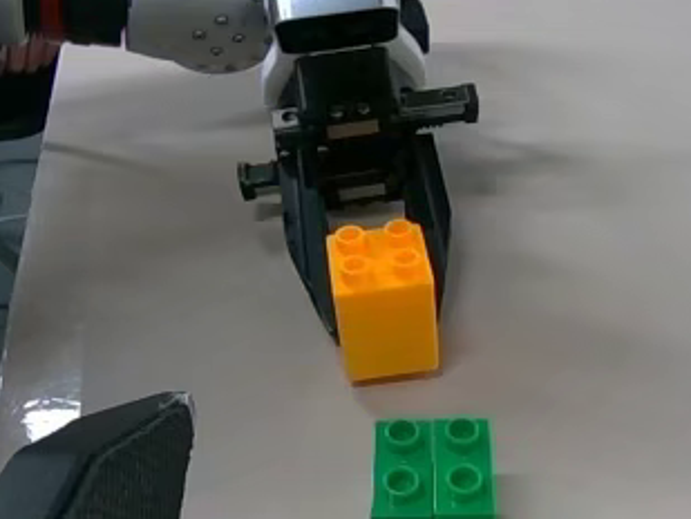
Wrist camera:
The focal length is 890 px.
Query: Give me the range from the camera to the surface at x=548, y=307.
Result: Roughly 314mm.
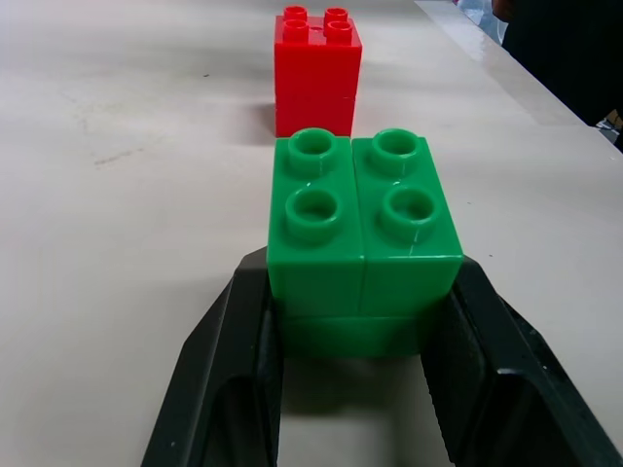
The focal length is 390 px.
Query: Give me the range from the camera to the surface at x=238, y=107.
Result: Roughly 143mm.
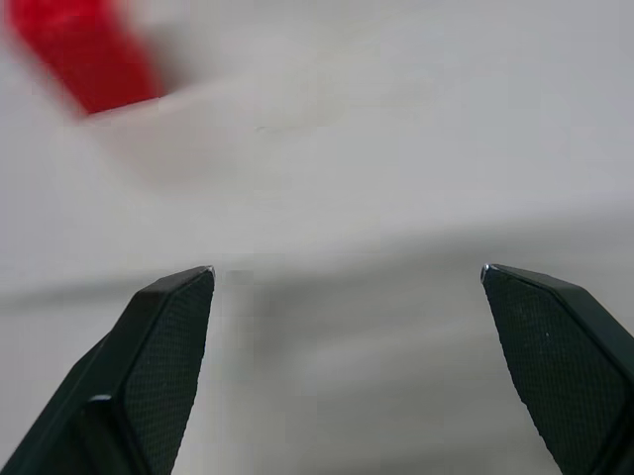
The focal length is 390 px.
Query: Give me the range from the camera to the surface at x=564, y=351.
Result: Roughly 70mm.
